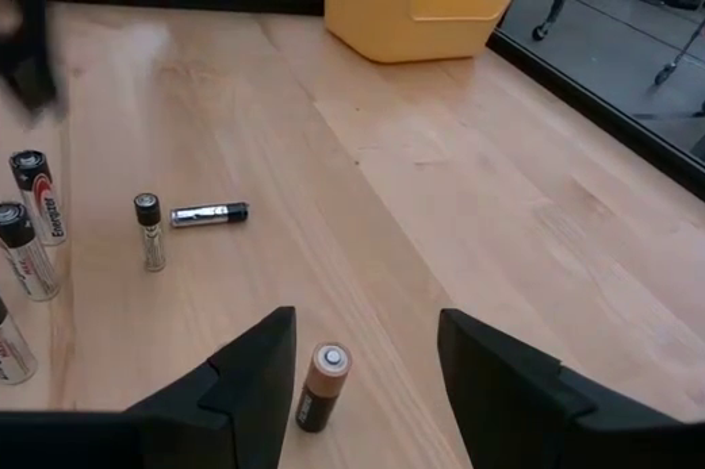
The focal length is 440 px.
The hand-frame displacement from the fingertips to the copper-topped black battery at (x=325, y=385) is 0.01 metres left, 0.04 metres down and 0.03 metres forward.
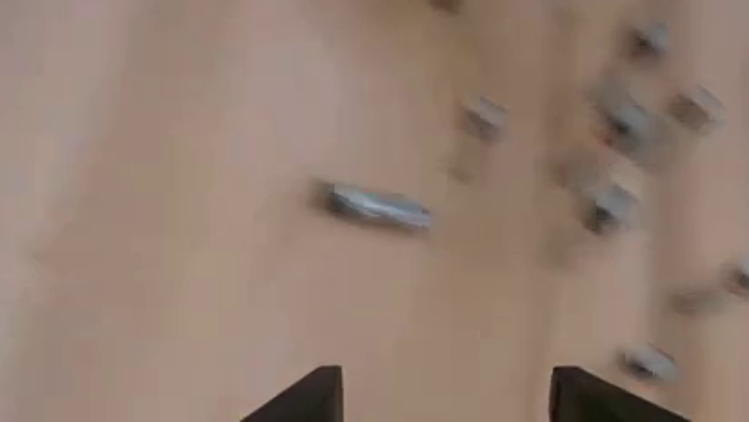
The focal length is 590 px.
The hand-frame displacement from the fingertips to the batteries at (x=626, y=120) is 0.09 metres right, 0.04 metres up and 0.18 metres forward.
